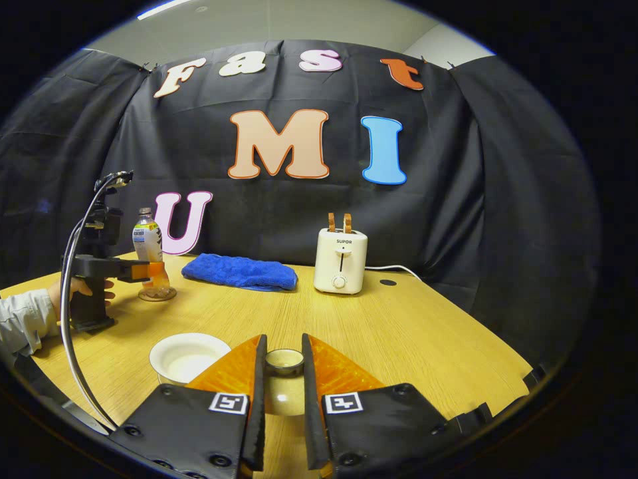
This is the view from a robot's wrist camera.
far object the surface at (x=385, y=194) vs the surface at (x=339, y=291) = the surface at (x=385, y=194)
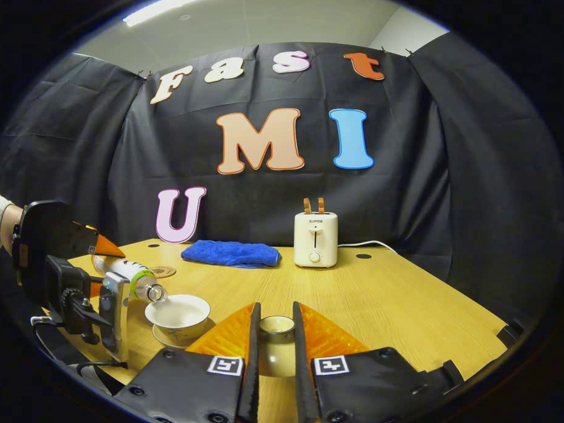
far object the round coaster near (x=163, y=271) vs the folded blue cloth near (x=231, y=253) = the folded blue cloth
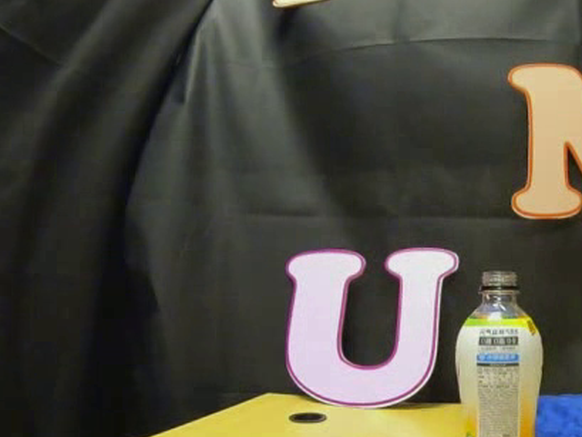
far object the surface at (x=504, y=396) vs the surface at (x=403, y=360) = the surface at (x=403, y=360)
